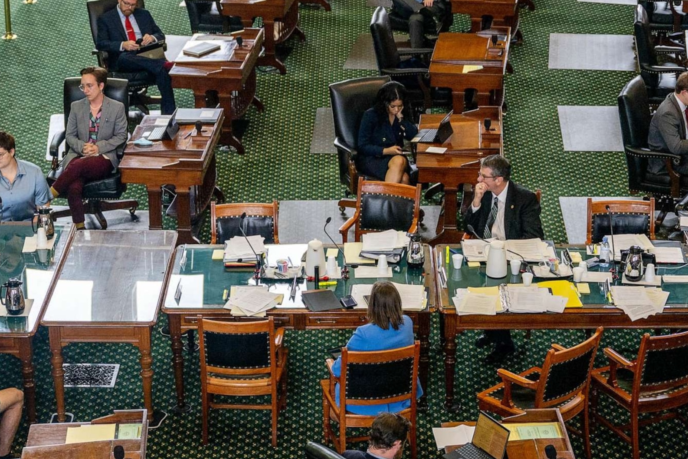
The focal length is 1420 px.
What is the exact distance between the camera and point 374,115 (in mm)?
9559

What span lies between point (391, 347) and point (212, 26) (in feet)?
19.6

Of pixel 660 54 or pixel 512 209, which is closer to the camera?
pixel 512 209

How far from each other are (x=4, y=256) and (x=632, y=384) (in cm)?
352

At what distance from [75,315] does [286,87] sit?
202 inches

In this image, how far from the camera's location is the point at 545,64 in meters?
12.7

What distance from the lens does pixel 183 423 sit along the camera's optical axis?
25.2ft

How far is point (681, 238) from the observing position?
8.60 meters

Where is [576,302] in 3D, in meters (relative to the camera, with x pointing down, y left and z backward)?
(0.39, -1.23, -7.49)

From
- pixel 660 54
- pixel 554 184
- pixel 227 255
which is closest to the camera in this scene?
pixel 227 255

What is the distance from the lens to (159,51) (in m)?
11.2

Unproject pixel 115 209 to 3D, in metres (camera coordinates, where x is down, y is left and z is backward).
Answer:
(-0.14, 1.56, -9.68)

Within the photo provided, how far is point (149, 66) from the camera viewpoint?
10.9 metres

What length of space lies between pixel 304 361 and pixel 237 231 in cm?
88

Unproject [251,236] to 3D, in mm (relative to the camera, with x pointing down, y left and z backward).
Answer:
(40, 537, -8201)

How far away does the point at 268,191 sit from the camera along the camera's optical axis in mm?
10262

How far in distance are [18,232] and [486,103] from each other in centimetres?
409

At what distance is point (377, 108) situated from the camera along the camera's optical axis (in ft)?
31.5

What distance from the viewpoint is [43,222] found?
8.09 meters

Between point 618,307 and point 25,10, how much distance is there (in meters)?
8.30

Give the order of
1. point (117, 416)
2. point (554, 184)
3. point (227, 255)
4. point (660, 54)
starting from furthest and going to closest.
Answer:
point (660, 54), point (554, 184), point (227, 255), point (117, 416)

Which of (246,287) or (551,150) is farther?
(551,150)
